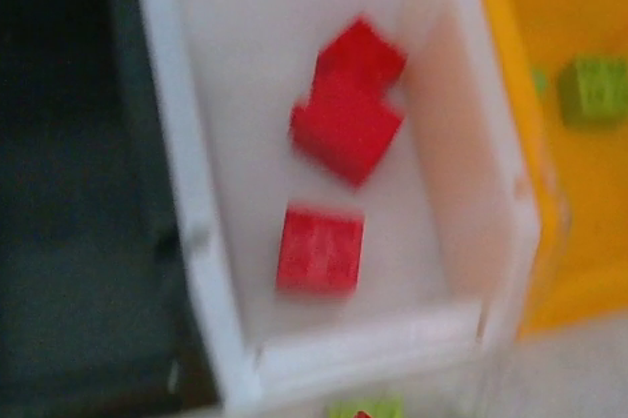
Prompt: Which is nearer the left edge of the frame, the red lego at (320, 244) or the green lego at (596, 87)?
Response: The red lego

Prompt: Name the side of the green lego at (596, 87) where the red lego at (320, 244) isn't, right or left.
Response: Right

